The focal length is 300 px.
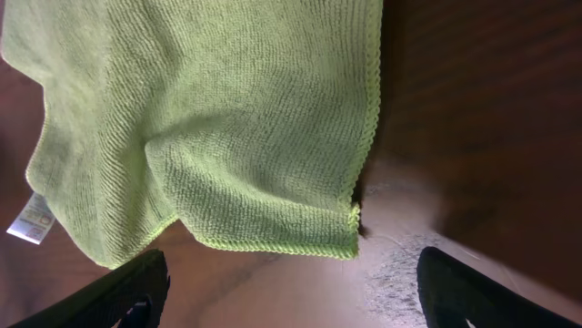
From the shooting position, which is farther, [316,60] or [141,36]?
[141,36]

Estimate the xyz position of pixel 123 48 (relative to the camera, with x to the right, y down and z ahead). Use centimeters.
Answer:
(-7.6, -5.3, 13.5)

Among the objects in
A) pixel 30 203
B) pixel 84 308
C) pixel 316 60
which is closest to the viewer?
pixel 84 308

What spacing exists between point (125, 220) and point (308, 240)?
0.404 feet

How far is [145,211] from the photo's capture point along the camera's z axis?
0.189 meters

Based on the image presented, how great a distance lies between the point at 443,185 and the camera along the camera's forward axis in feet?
0.341

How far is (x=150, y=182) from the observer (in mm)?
181

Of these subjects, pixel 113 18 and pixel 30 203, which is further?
pixel 30 203

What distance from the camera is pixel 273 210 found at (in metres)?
0.134

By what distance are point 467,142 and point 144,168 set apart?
0.169 m

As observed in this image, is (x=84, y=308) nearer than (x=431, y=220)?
Yes

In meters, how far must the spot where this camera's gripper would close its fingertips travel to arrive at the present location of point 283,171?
0.038

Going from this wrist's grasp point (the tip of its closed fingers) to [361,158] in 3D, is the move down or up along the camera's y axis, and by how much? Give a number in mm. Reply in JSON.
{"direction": "up", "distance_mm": 37}

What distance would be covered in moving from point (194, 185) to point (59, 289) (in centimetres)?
26.2

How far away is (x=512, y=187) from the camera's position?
0.307ft

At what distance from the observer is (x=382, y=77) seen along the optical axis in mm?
109

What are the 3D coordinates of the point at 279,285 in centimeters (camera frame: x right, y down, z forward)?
(-0.4, 6.2, 14.8)

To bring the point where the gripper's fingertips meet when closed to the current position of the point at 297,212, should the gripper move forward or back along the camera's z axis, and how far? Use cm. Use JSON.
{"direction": "forward", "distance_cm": 3.5}

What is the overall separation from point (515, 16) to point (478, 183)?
52mm

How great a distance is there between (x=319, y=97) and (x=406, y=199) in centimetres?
5.2

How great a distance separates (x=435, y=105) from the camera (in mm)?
102

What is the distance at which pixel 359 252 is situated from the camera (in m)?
0.124

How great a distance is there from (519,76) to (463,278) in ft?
0.209

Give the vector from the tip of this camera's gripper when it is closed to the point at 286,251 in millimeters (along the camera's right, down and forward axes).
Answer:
(0, 2, 29)

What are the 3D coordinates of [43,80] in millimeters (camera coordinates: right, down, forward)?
(-197, -66, 235)

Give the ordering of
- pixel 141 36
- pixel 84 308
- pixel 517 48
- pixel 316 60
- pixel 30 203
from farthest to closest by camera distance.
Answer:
1. pixel 30 203
2. pixel 141 36
3. pixel 316 60
4. pixel 517 48
5. pixel 84 308

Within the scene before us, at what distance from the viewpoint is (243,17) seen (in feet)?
0.415
